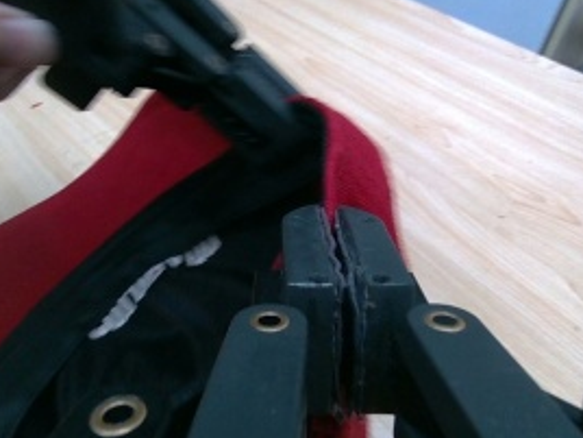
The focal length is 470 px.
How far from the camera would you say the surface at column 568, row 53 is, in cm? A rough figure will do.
139 cm
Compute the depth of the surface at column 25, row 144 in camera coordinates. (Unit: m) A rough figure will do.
0.32 m
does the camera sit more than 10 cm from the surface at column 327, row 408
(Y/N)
N
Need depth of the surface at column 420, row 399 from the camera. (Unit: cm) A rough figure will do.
7 cm
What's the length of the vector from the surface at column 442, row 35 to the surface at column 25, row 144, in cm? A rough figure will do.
38 cm
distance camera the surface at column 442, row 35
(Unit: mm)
458 mm
